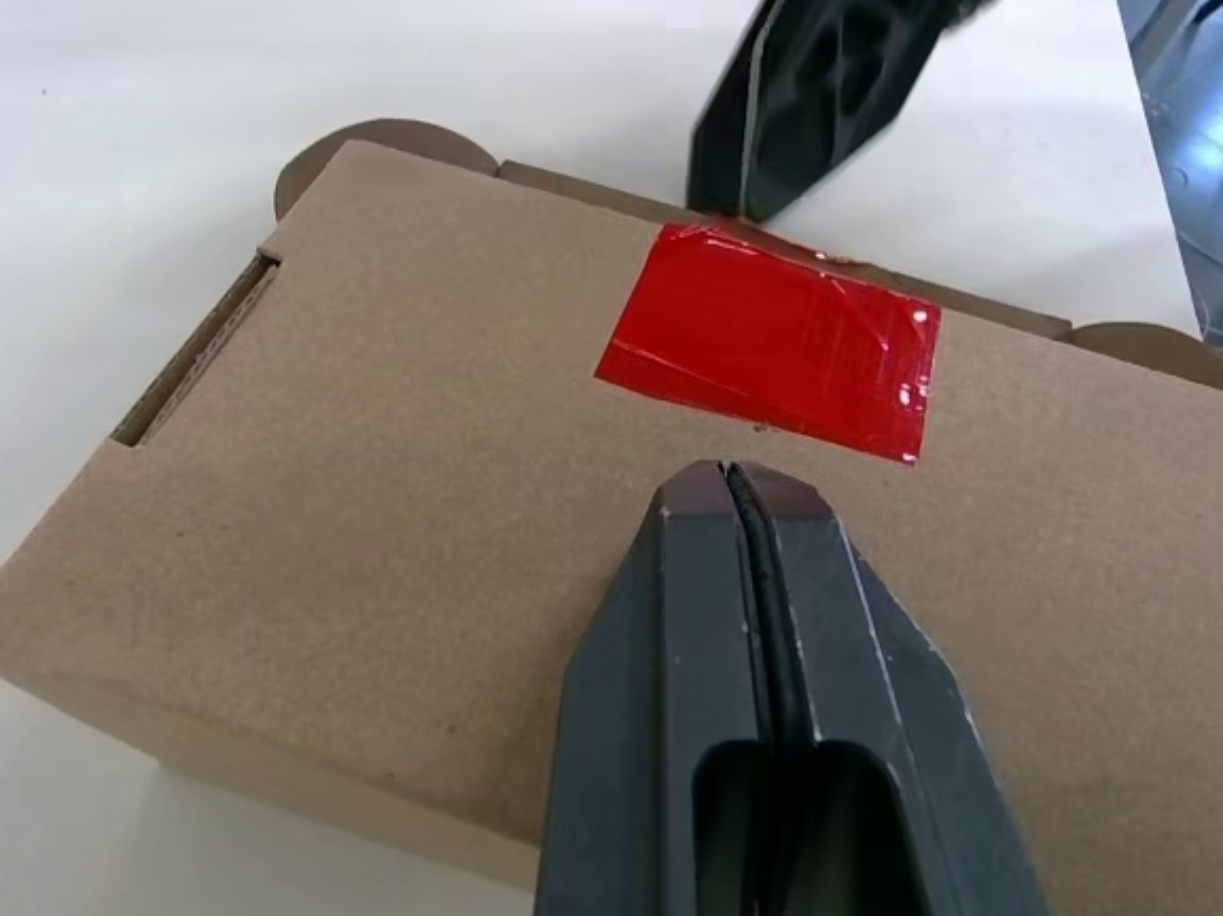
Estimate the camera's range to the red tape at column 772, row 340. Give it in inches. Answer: 5in
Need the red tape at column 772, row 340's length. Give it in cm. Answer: 4cm
